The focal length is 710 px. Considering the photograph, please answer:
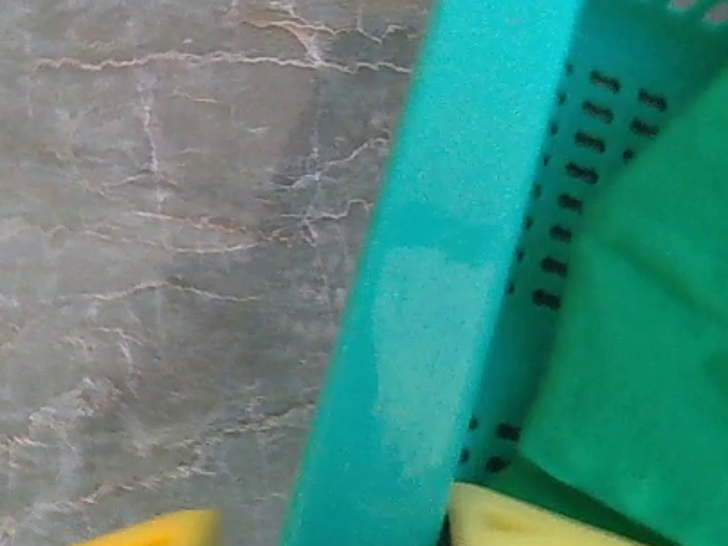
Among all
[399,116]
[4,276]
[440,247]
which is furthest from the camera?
[399,116]

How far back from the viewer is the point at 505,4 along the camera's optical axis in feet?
0.275

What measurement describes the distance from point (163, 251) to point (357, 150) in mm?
56

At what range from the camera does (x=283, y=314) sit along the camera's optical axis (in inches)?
6.95

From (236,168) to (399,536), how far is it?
0.116 meters

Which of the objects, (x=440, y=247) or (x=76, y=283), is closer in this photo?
(x=440, y=247)

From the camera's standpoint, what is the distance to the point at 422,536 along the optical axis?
8.0 centimetres

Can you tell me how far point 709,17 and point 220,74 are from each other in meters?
0.123

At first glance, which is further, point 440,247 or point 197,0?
point 197,0

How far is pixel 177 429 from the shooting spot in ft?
0.556

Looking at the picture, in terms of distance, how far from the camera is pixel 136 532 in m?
0.079

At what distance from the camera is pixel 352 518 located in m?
0.078

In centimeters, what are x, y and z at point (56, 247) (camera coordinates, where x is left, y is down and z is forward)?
(7.3, -0.6, 16.4)

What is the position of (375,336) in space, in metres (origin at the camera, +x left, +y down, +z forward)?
(-0.001, 0.007, 0.079)

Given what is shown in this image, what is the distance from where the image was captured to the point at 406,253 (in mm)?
80

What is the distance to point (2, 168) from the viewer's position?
16.2 centimetres

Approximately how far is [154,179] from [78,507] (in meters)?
0.080

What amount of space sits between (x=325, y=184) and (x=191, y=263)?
0.128 feet

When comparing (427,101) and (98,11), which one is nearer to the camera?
(427,101)

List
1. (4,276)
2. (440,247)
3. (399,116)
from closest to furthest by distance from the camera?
(440,247) → (4,276) → (399,116)

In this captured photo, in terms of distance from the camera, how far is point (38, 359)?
6.39 inches

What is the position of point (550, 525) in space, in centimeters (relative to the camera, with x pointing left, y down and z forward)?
(-2.1, 2.8, 8.2)

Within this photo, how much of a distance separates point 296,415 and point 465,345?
103 mm
